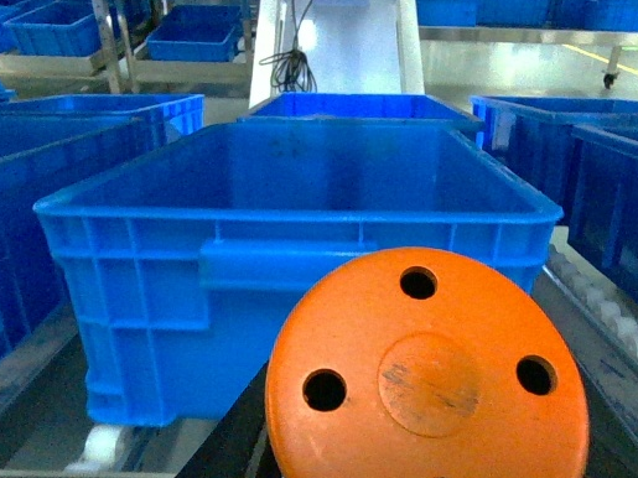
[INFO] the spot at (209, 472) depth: 65mm
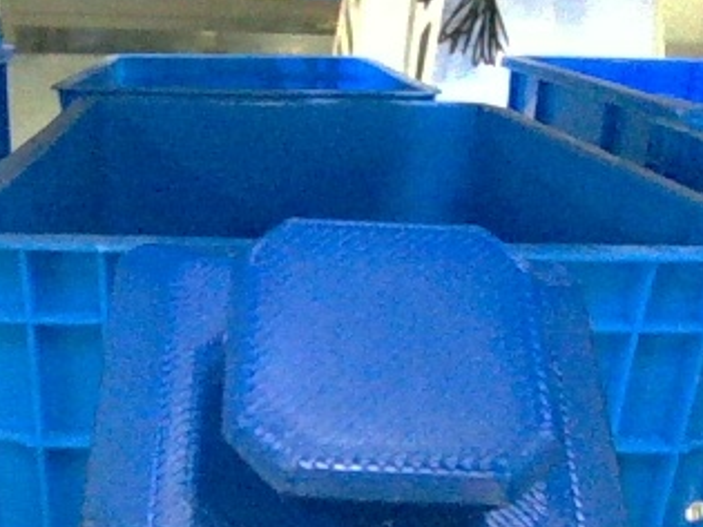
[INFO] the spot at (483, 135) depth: 711mm
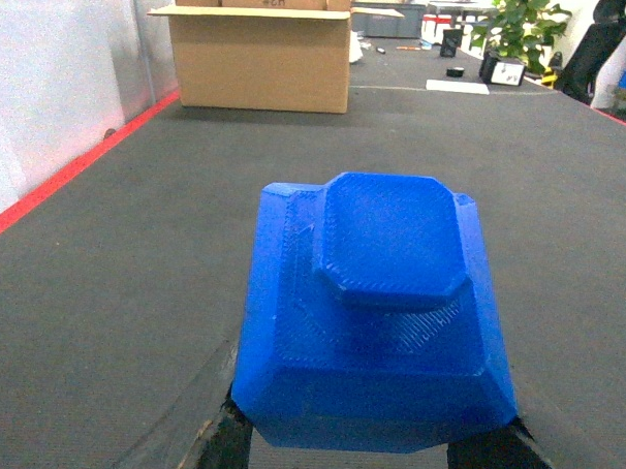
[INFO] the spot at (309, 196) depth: 79mm
